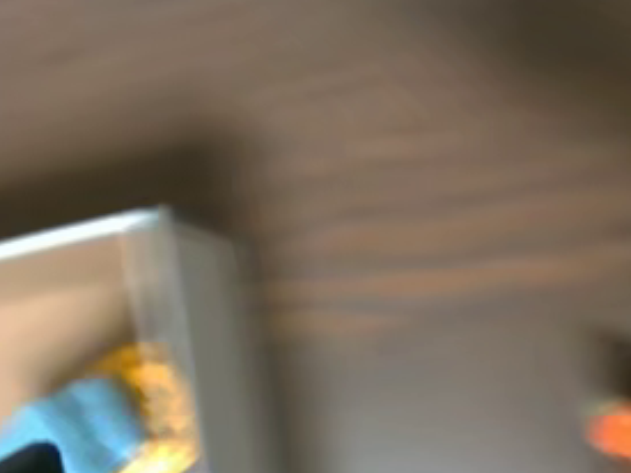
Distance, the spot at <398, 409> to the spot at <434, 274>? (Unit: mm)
66 mm
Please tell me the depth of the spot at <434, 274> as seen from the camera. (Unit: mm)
352 mm
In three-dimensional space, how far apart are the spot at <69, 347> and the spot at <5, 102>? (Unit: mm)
140 mm
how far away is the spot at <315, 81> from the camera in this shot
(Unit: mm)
379 mm
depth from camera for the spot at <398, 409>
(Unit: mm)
347 mm
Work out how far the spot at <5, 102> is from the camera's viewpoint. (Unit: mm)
416 mm
